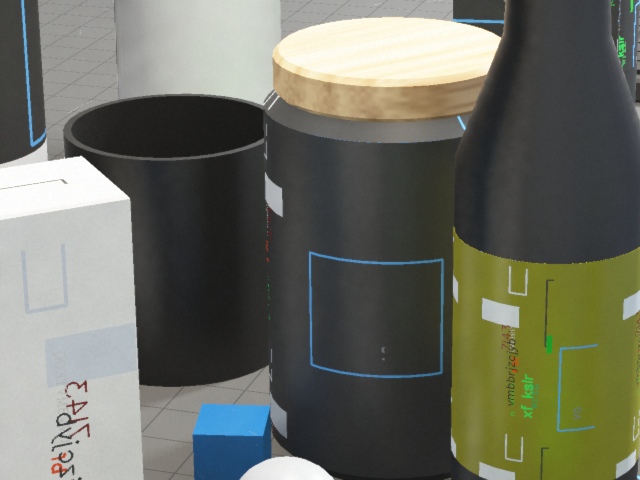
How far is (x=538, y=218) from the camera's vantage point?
0.600m

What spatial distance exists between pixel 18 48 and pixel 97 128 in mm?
110

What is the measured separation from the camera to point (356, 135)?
0.672 m

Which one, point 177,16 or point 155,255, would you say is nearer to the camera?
point 155,255

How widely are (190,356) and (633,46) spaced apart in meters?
0.370

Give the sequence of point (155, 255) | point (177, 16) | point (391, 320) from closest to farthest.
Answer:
point (391, 320) → point (155, 255) → point (177, 16)

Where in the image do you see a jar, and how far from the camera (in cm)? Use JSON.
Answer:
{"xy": [366, 240], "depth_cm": 68.2}

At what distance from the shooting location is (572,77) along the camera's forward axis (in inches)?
23.45

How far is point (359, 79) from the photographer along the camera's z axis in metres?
0.669

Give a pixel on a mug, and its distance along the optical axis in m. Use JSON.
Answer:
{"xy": [188, 228], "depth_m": 0.776}

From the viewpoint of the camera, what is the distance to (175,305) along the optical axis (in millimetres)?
787

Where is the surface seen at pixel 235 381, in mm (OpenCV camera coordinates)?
(-33, 56, 803)

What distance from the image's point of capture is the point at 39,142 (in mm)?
951

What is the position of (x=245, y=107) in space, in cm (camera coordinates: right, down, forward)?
(-3.0, -5.4, 83.4)

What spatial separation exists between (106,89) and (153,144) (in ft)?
1.104

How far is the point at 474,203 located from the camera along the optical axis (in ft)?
2.008

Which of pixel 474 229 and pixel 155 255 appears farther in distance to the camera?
pixel 155 255

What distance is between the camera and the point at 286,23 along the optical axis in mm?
1311

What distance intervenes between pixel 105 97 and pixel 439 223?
1.686 ft
